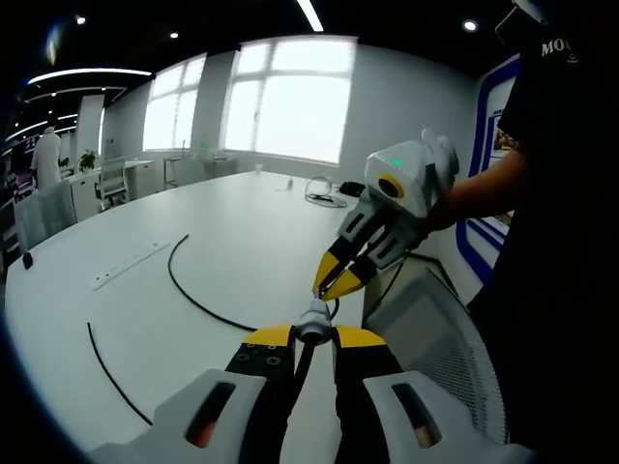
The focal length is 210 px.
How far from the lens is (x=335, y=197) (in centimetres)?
138.7

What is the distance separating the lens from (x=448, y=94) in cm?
155.9

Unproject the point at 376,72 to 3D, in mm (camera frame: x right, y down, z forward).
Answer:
(740, -1901, 1737)

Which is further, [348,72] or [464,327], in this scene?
[348,72]

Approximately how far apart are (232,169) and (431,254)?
9.875 ft

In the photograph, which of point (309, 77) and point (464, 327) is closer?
point (464, 327)

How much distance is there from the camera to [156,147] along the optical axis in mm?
3098

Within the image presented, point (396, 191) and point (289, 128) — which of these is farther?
point (289, 128)

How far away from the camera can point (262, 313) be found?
0.37 m

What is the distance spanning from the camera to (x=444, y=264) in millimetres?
2181

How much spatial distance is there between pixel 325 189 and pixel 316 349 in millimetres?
1396

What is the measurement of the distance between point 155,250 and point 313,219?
0.65 meters

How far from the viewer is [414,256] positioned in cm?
246.3

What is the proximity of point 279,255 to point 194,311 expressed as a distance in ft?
0.98

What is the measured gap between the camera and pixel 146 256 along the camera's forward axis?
0.43m

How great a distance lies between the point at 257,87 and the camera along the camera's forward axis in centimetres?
222.8

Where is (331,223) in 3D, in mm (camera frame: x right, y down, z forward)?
(79, -48, 892)
